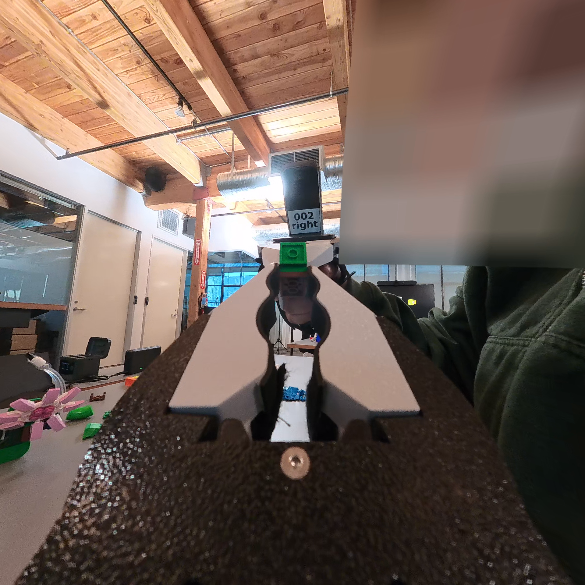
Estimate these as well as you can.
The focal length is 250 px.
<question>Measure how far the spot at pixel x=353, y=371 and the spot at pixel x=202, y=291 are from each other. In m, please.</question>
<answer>4.291 meters.</answer>
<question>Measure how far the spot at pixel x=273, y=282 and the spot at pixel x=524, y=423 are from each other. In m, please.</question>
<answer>0.186 meters.</answer>
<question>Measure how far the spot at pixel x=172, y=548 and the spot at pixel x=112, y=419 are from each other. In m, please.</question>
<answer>0.034 meters.</answer>
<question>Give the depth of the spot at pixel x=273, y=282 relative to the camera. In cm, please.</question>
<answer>12.1 centimeters.</answer>
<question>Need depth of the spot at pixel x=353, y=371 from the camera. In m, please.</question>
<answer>0.073 meters.</answer>
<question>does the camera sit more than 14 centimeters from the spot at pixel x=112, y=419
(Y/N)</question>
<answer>N.</answer>
